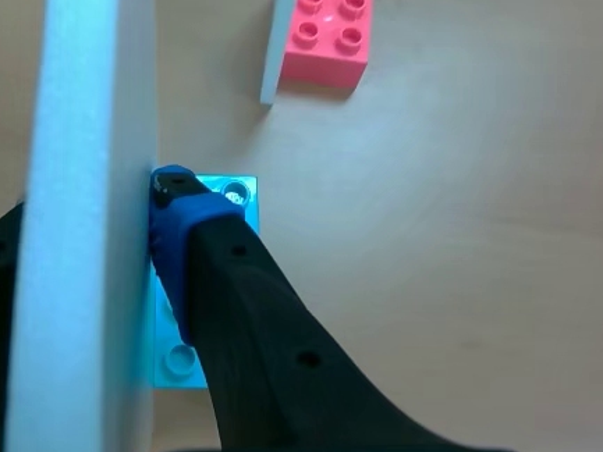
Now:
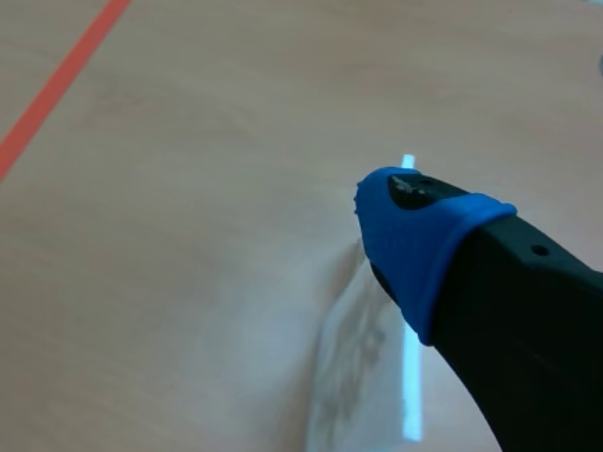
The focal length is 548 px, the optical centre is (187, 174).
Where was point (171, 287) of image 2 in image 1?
out of view
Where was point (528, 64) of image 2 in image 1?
out of view
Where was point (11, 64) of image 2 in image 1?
out of view
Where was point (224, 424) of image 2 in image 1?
hidden
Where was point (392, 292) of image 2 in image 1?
on the gripper
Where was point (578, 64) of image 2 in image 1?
out of view
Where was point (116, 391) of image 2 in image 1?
out of view
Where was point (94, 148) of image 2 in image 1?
out of view
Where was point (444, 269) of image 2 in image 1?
on the gripper
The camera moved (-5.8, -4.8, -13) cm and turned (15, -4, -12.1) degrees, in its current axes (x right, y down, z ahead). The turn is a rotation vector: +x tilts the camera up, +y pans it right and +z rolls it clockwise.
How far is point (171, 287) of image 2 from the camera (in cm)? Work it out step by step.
In image 1: out of view, so can't triangulate
Depth by eye ~ 36.1 cm
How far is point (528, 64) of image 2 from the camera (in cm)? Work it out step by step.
In image 1: out of view, so can't triangulate
Depth by eye ~ 49.3 cm
